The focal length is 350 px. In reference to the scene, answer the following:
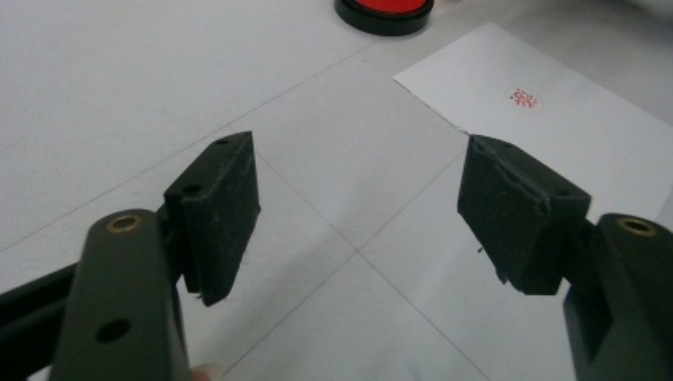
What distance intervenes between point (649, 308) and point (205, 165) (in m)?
0.09

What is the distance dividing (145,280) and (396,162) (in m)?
0.13

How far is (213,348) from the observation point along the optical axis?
0.12 m

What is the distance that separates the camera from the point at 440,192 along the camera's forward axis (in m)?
0.17

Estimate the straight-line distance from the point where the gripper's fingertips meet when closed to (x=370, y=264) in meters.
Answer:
0.05

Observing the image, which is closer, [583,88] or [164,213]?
[164,213]

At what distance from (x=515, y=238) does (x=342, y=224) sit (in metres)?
0.08

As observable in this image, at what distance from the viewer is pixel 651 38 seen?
0.26 metres

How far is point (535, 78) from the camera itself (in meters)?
0.22

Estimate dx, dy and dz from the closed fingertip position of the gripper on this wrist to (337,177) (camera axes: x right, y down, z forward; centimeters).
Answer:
(-0.4, -0.2, 5.7)

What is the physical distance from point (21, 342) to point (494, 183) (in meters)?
0.11

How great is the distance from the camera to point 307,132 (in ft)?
0.58

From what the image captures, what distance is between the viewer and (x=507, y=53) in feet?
0.76

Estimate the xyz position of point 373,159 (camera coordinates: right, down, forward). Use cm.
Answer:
(1.9, -1.6, 17.3)

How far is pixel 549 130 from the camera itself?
19.6cm

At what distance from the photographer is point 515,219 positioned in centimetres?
8.4

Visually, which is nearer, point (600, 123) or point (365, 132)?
point (365, 132)

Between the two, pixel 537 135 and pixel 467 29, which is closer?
pixel 537 135

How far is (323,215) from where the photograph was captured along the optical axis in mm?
153

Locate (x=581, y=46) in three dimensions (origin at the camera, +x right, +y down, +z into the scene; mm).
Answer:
(176, -104, 246)

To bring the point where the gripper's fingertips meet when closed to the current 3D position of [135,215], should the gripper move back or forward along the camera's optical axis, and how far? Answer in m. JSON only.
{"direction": "back", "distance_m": 0.030}

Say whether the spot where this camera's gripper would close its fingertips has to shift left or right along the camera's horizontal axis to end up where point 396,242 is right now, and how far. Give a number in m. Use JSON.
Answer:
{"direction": "right", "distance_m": 0.021}

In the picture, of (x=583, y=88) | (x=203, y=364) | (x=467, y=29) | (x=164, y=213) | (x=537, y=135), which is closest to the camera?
(x=164, y=213)

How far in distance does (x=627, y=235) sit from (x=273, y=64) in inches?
7.33

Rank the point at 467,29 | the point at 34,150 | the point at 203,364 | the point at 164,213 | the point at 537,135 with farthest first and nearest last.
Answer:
the point at 467,29 > the point at 537,135 > the point at 34,150 > the point at 203,364 > the point at 164,213

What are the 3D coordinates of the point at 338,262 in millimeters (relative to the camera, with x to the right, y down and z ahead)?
(1, 30, 142)

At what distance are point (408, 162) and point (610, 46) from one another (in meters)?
0.20
